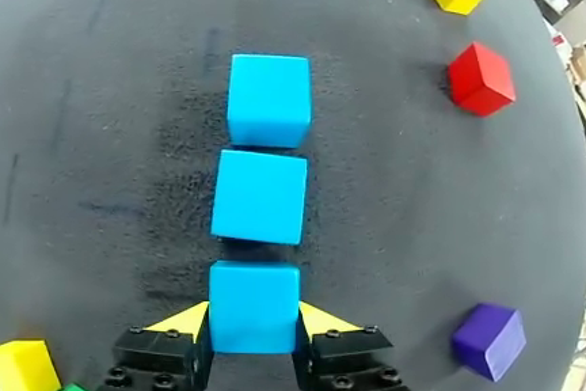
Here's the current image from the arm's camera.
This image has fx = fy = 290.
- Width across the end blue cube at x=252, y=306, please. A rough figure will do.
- 3 centimetres
